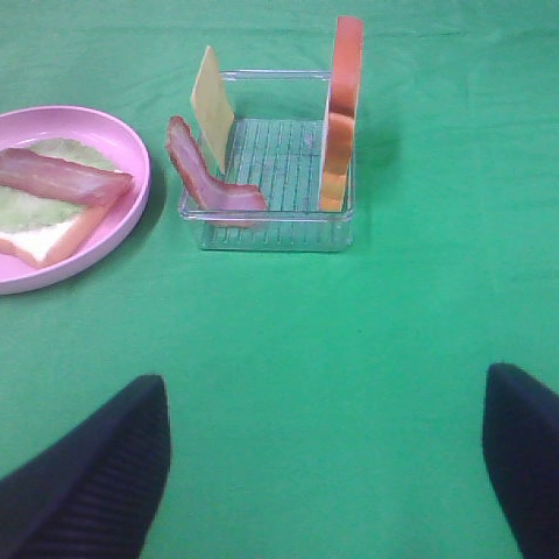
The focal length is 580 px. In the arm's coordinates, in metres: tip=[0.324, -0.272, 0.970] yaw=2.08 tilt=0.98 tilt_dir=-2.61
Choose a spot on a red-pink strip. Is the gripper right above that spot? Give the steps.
Red-pink strip: at (204, 175)
Going straight down, the gripper lands: below the image
Error right in the image ≈ -0.093 m
Error up in the image ≈ 0.289 m
Image right, in the arm's axes = (cos(yaw), sin(yaw)) = (cos(2.08), sin(2.08)) = (-0.487, 0.873)
Image up, in the arm's axes = (-sin(yaw), cos(yaw)) = (-0.873, -0.487)
Move = error right * image right + error up * image up = -0.093 * (-0.487, 0.873) + 0.289 * (-0.873, -0.487) = (-0.207, -0.222) m
Goal = tip + move = (0.324, -0.272) + (-0.207, -0.222) = (0.117, -0.494) m
Length of the move = sqrt((-0.207)^2 + (-0.222)^2) = 0.304 m
Lined up (within 0.02 m)? 0.304 >= 0.02, so no
